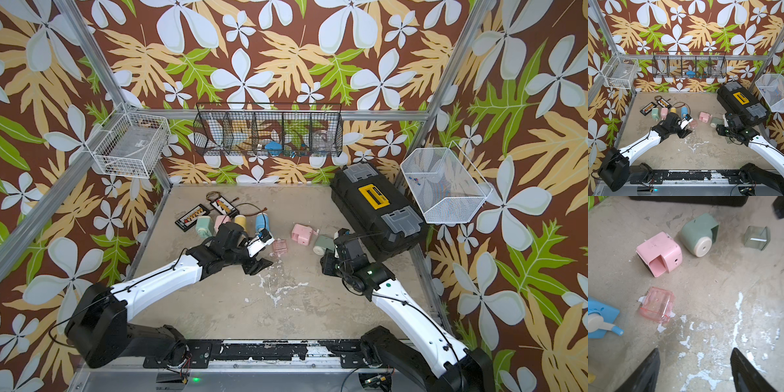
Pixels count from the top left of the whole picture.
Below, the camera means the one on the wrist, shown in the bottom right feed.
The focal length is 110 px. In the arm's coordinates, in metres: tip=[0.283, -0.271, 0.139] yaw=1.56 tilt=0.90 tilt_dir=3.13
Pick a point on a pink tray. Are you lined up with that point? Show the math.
Pink tray: pixel (657, 305)
Where the gripper would land if lowered vertically: (696, 349)
Error right in the picture ≈ -0.087 m
Error up in the picture ≈ 0.082 m
Picture right, in the arm's axes = (cos(yaw), sin(yaw)) = (cos(1.56), sin(1.56)) = (0.011, 1.000)
Picture up, in the arm's axes = (-sin(yaw), cos(yaw)) = (-1.000, 0.011)
Move = error right * picture right + error up * picture up = -0.087 * (0.011, 1.000) + 0.082 * (-1.000, 0.011) = (-0.083, -0.086) m
Goal = tip + move = (0.283, -0.271) + (-0.083, -0.086) = (0.200, -0.357) m
Distance to move = sqrt((-0.083)^2 + (-0.086)^2) = 0.120 m
Lined up (within 0.02 m)? 0.120 >= 0.02, so no
